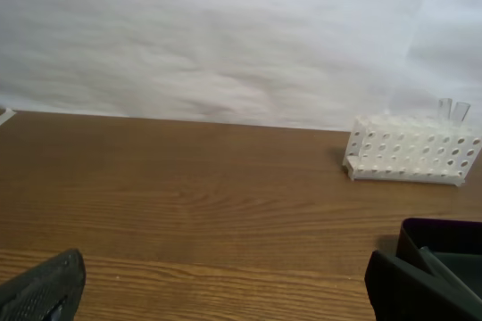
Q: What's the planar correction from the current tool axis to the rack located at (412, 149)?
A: Right by 0.266 m, down by 0.105 m
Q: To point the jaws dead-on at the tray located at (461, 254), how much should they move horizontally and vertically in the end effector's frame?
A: Right by 0.262 m, down by 0.169 m
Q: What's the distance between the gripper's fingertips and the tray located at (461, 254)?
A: About 0.367 m
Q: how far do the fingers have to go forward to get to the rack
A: About 0.345 m
